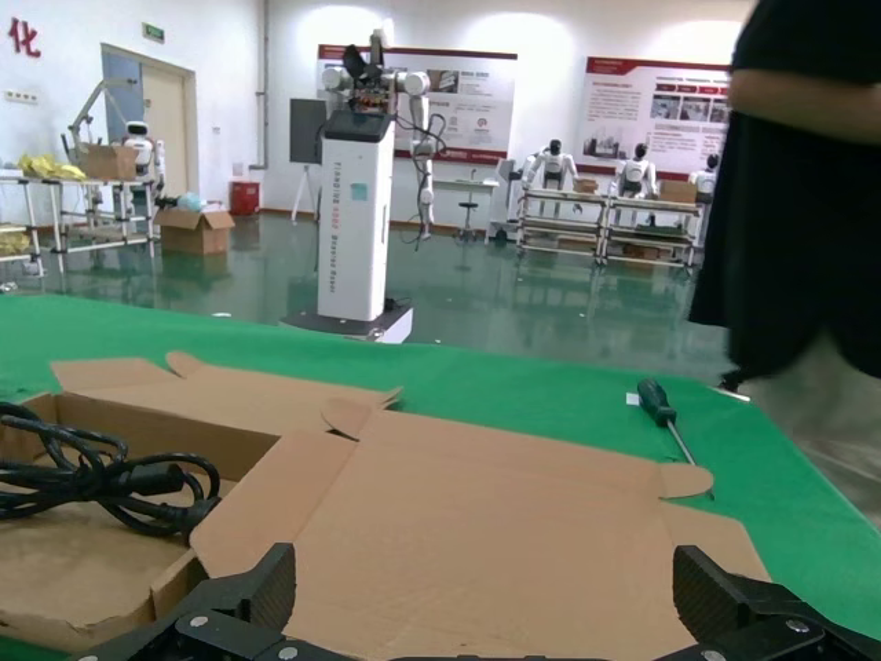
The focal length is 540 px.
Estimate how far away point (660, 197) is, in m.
5.936
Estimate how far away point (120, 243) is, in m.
4.694
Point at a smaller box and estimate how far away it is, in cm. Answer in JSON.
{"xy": [83, 580], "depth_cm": 33.7}
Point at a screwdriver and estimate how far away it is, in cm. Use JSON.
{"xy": [661, 415], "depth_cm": 64.4}
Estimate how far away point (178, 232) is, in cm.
499.6
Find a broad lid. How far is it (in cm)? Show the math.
Location: (482, 539)
Edge pixels: (193, 536), (748, 536)
Apparent size = 748 − 193 = 555 px
Physical size ≈ 35.4 cm
Depth = focal length × physical size ÷ apparent size = 540 × 35.4 ÷ 555 = 34.4 cm
